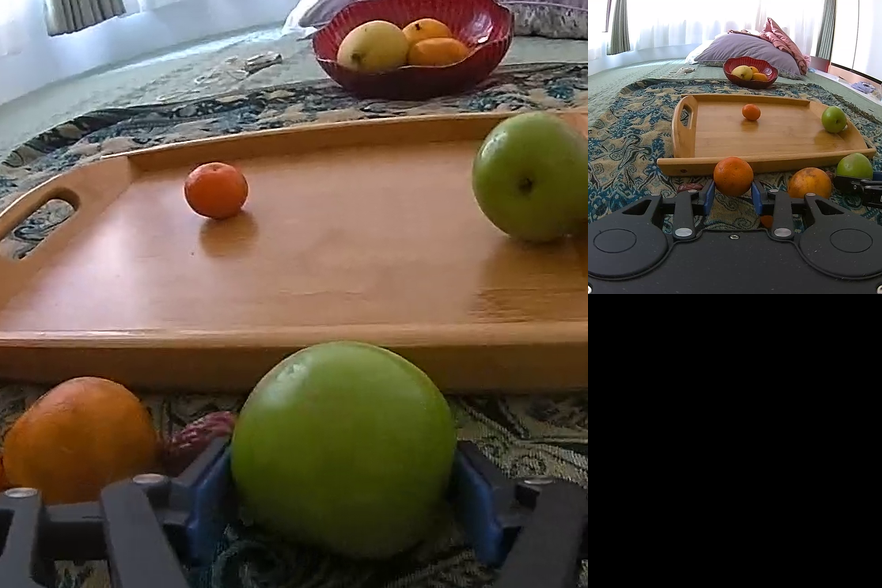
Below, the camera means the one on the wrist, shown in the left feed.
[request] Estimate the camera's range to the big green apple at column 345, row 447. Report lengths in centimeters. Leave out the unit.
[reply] 11.0
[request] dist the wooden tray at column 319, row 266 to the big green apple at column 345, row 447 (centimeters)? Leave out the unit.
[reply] 16.4
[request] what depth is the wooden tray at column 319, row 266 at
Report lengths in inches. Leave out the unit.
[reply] 10.6
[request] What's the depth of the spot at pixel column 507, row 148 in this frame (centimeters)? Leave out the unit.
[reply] 22.8
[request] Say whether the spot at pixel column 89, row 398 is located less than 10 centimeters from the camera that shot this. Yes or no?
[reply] no
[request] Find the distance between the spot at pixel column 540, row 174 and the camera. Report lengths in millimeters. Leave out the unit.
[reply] 220
